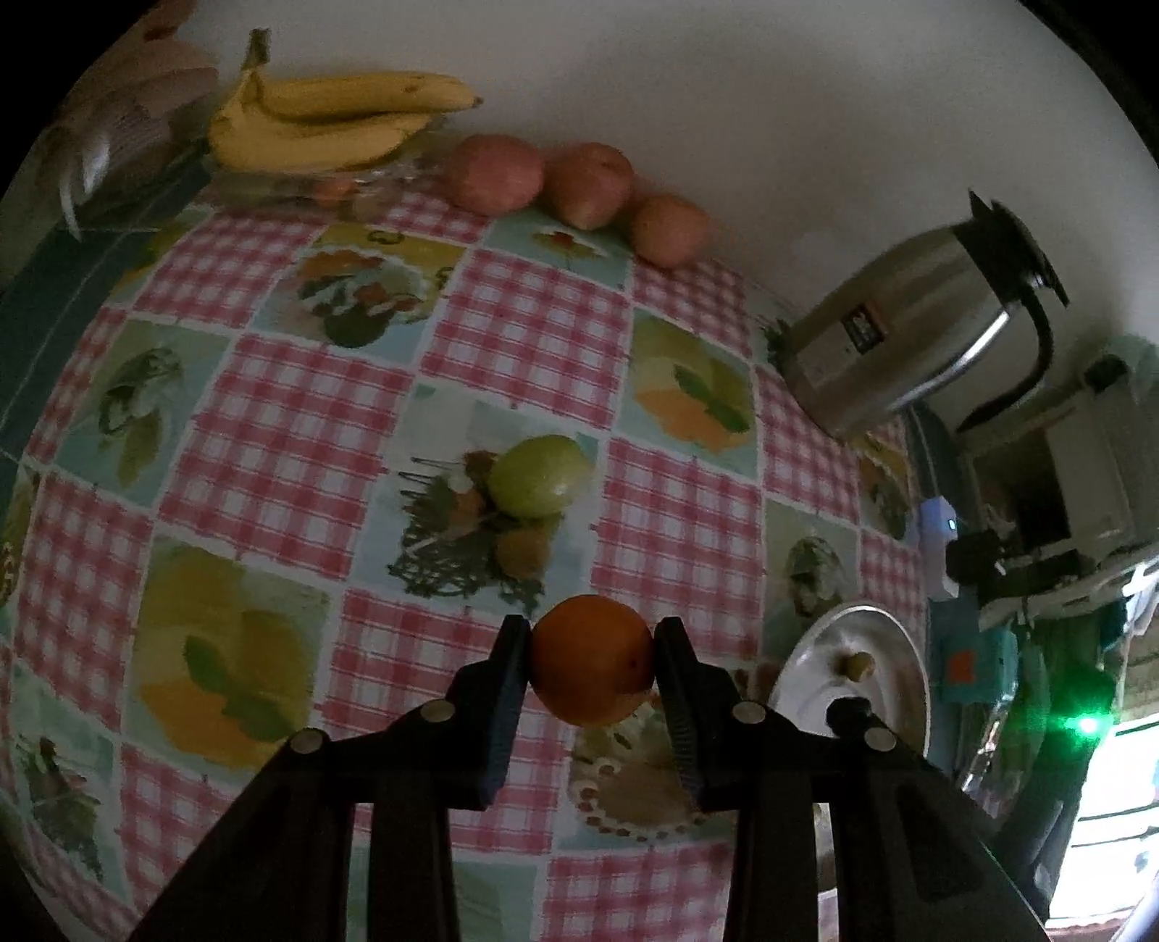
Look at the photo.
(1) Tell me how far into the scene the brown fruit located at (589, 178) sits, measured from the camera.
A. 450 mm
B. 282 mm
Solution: B. 282 mm
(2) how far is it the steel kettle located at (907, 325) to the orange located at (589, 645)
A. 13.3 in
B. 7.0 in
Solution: A. 13.3 in
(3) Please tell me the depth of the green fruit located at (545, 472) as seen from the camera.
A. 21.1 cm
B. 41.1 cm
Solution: A. 21.1 cm
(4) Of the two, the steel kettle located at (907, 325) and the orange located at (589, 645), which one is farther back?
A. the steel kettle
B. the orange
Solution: A. the steel kettle
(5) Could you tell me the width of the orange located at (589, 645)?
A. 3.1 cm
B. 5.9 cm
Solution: A. 3.1 cm
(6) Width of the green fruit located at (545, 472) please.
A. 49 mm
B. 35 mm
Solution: A. 49 mm
